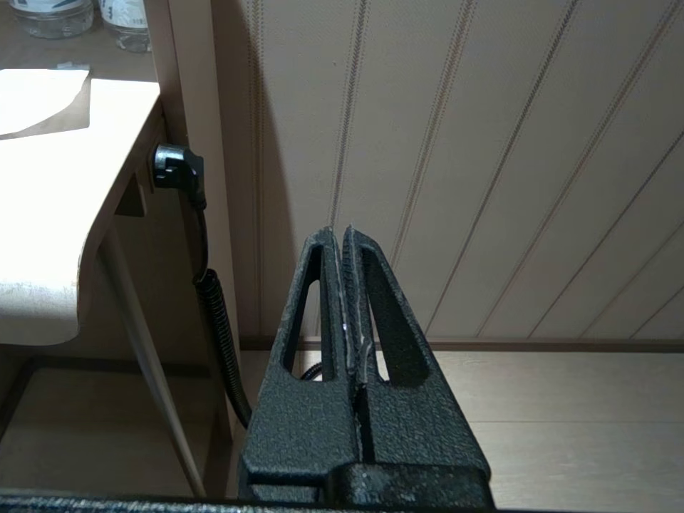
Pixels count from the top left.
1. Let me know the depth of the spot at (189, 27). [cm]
37.9
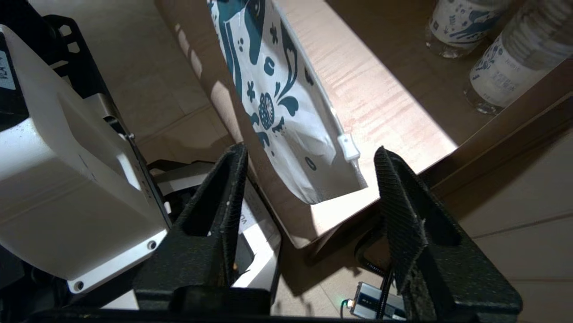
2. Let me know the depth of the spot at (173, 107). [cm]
134.0
